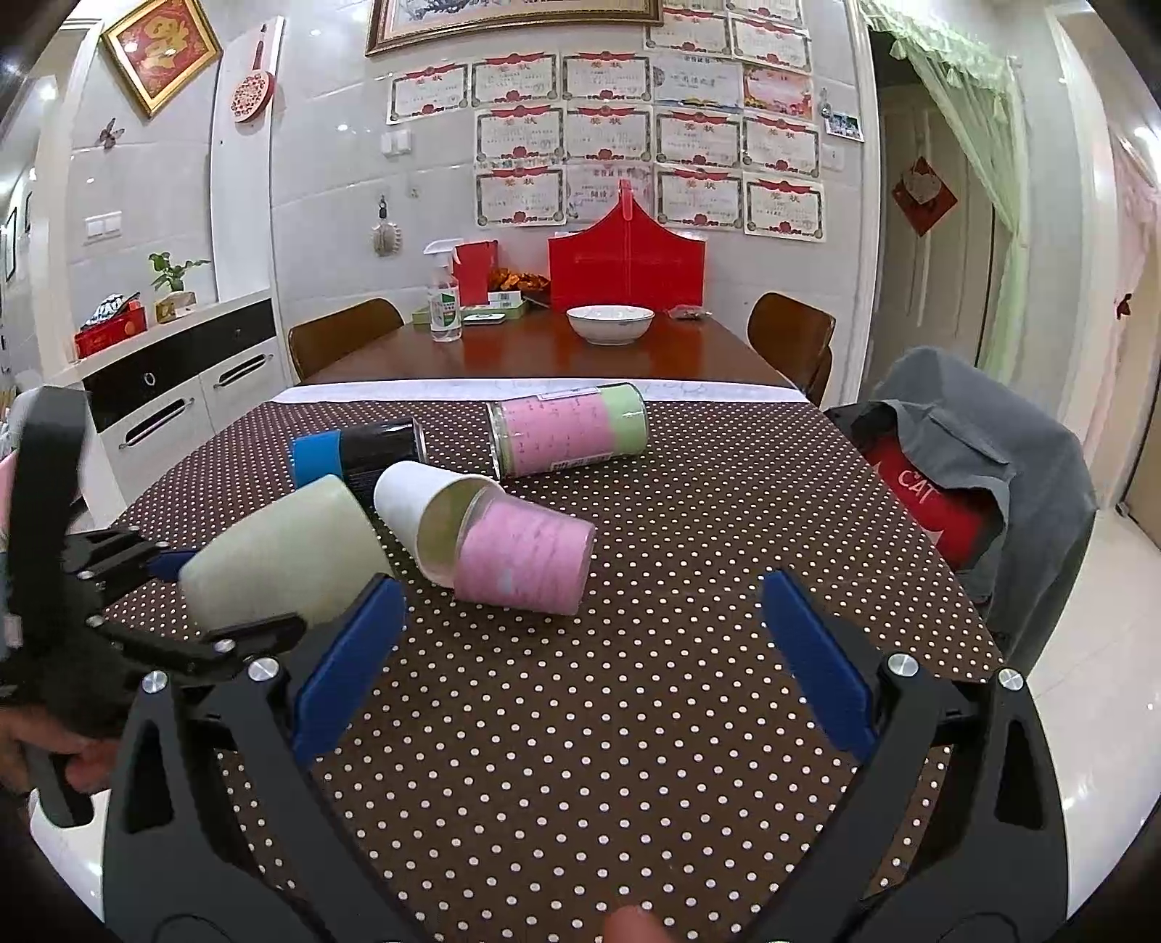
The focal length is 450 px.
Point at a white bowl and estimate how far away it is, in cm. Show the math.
Position in the image: (606, 326)
Opposite edges: (571, 324), (649, 324)
Size in pixels = 649 − 571 = 78 px
True size ≈ 14.4 cm
Distance = focal length × true size ÷ size in pixels = 450 × 14.4 ÷ 78 = 83.1 cm
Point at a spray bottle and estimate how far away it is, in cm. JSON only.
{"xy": [441, 289], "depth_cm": 85.3}
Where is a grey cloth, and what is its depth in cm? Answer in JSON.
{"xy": [965, 430], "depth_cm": 47.0}
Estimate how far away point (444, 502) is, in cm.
24.8
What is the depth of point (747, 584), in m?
0.269
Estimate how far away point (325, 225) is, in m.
1.233
